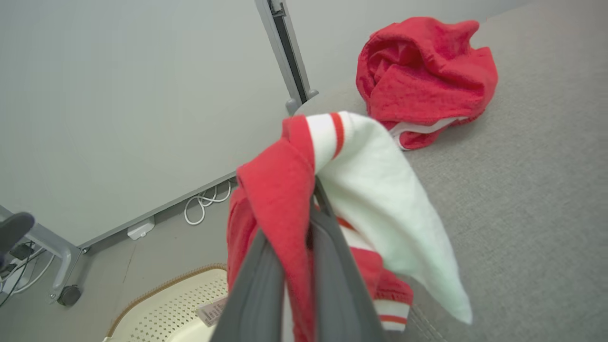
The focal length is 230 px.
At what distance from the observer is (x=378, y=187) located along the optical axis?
3.44 inches

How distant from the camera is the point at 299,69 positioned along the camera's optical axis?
2.400ft

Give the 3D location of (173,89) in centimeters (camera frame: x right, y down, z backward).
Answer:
(-36.3, -22.7, -64.7)

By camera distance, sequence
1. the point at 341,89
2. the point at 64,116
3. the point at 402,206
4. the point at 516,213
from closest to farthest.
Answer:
the point at 402,206, the point at 516,213, the point at 341,89, the point at 64,116

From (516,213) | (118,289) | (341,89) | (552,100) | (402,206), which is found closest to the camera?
(402,206)

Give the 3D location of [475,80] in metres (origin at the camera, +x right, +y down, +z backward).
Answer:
(0.160, -0.083, -0.209)

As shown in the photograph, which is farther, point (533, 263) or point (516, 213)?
point (516, 213)

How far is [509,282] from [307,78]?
2.367ft

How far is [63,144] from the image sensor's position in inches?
24.71

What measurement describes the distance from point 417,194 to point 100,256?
1167 mm

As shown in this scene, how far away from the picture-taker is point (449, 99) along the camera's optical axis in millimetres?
219

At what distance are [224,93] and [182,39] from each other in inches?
6.74

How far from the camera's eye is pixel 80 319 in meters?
0.669

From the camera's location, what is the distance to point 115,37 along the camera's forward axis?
54.2 cm

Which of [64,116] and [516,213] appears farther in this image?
[64,116]

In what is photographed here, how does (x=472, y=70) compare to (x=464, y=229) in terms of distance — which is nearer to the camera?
(x=464, y=229)

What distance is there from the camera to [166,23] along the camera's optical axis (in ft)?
1.841

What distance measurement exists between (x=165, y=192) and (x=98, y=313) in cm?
40.9

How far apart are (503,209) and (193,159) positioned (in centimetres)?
80.4

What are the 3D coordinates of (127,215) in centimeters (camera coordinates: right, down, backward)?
(-63.0, 16.6, -81.7)

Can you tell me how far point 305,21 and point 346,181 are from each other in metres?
0.713

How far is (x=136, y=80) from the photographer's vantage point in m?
0.606

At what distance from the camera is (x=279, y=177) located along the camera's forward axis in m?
0.070
